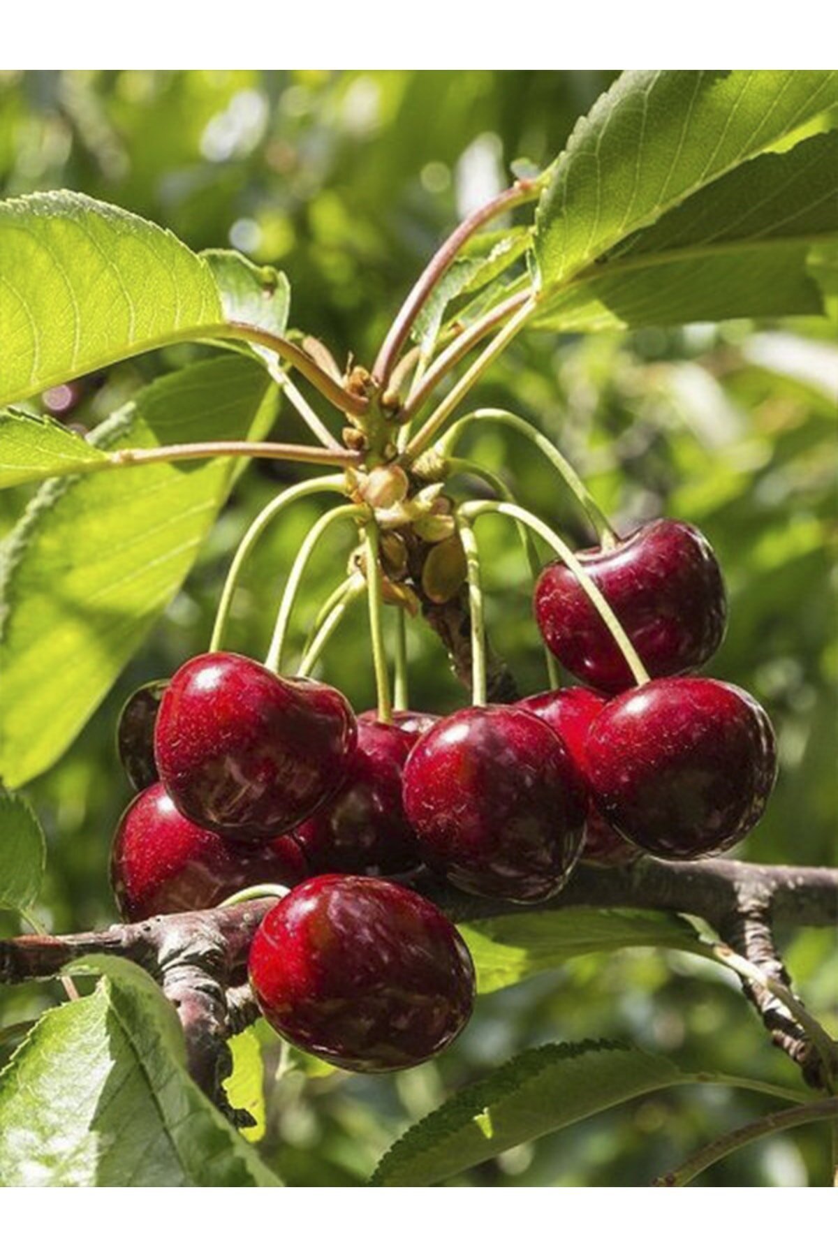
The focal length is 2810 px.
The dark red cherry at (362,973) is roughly 1.0 inches across.
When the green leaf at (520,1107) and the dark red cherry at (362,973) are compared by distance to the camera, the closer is the dark red cherry.
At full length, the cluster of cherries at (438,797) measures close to 3.0 inches.
